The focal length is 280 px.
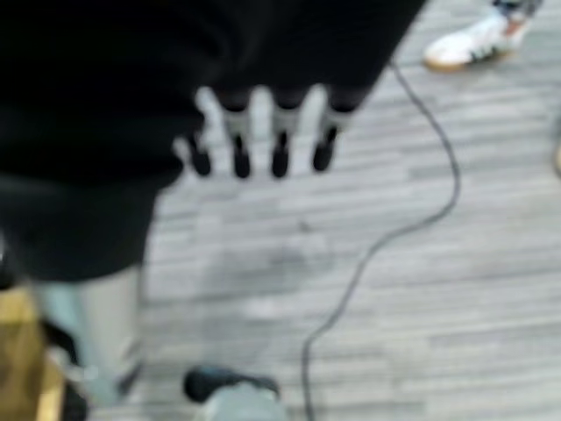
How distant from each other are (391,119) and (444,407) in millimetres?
650

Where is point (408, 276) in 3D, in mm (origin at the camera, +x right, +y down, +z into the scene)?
(299, 112, 584)

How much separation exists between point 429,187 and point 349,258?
0.26m

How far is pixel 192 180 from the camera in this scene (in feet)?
2.50

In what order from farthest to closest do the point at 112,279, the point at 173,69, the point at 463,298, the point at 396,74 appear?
1. the point at 396,74
2. the point at 463,298
3. the point at 112,279
4. the point at 173,69

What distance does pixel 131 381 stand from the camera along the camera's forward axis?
193 mm

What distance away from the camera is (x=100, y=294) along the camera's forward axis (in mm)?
95

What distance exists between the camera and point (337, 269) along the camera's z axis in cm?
61.3

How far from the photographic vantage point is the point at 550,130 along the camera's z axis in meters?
0.65

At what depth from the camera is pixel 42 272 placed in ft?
0.27

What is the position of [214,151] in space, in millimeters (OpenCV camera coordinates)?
(-151, -206, 787)

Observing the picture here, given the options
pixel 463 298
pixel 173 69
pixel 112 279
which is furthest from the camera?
pixel 463 298

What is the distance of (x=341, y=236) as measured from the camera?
2.098ft

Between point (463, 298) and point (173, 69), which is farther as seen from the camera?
point (463, 298)

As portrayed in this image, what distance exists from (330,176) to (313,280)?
0.873 ft

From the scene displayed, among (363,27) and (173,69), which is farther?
(363,27)

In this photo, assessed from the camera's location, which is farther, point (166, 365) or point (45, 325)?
point (166, 365)

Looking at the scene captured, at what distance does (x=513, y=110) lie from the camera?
689mm

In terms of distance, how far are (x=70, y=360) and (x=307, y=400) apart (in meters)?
0.53

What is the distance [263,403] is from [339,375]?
0.24 metres

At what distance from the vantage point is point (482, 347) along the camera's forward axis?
20.35 inches

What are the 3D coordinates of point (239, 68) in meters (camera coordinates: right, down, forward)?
(-0.010, -0.059, 0.106)

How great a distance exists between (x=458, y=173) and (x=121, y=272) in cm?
76.0
